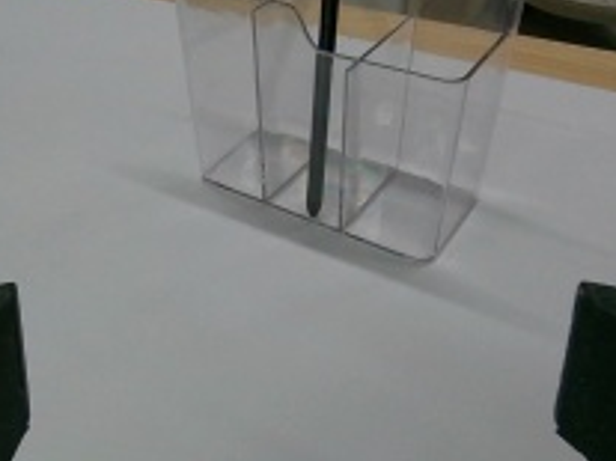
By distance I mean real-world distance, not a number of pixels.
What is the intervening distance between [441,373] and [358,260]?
66 mm

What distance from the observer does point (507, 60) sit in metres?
0.263

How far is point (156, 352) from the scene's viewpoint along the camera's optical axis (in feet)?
0.805

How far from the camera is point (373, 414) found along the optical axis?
0.226 meters

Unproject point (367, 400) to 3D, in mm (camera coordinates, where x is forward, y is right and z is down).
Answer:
(230, 21, 61)

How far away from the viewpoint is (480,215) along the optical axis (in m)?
0.310

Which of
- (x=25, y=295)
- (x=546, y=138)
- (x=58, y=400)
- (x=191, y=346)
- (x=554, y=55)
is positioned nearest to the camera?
(x=58, y=400)

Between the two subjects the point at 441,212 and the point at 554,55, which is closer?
the point at 441,212

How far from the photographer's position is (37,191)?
1.067 ft

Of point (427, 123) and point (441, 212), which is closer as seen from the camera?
point (427, 123)

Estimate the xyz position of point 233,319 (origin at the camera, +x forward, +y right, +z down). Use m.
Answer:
(0.259, -0.031, 0.036)

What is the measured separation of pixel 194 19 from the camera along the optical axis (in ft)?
0.889

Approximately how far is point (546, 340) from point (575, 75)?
256mm

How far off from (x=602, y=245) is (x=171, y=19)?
0.344 m

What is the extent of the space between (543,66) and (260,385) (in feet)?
1.076

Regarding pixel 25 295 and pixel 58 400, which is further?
pixel 25 295

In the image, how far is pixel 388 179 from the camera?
266 millimetres

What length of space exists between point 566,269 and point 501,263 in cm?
2.6

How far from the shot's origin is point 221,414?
22.5cm

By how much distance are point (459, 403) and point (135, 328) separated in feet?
0.417

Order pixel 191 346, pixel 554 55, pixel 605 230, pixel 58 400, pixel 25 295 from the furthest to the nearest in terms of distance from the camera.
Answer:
pixel 554 55
pixel 605 230
pixel 25 295
pixel 191 346
pixel 58 400

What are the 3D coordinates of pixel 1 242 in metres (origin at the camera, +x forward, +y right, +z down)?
(0.295, -0.147, 0.005)

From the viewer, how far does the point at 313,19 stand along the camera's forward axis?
0.986 feet
